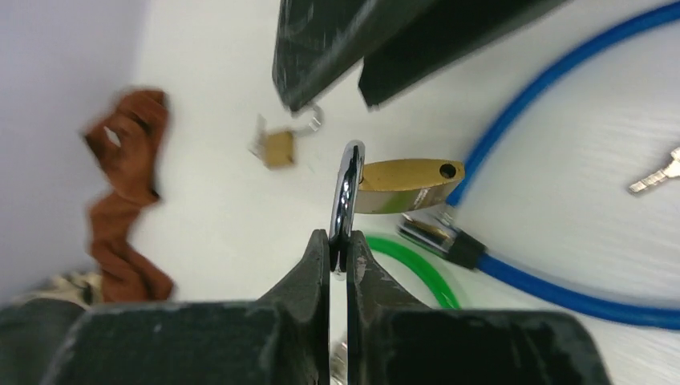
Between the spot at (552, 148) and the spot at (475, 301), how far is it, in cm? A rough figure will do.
I'd say 11 cm.
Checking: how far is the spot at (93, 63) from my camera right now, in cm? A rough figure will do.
Somewhere near 52 cm.
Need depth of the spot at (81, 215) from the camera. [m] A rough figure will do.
About 0.56 m from the camera.
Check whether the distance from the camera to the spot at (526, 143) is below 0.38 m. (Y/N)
Y
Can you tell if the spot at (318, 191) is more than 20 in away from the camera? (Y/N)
N
